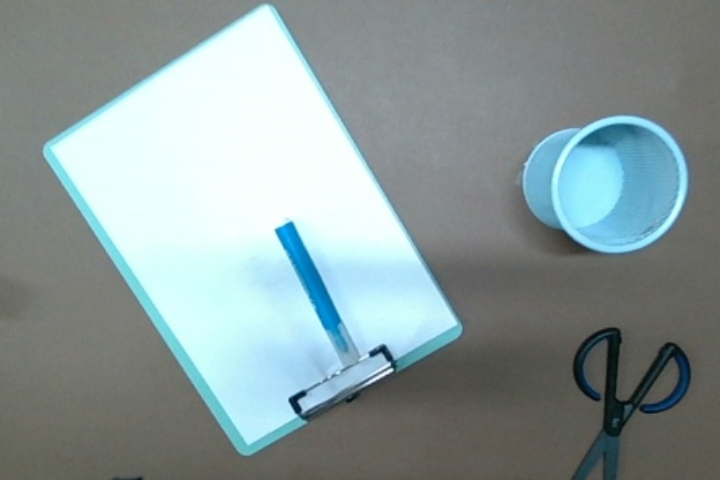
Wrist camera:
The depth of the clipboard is 507 mm.
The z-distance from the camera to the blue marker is 501 mm.
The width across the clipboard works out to 222 mm.
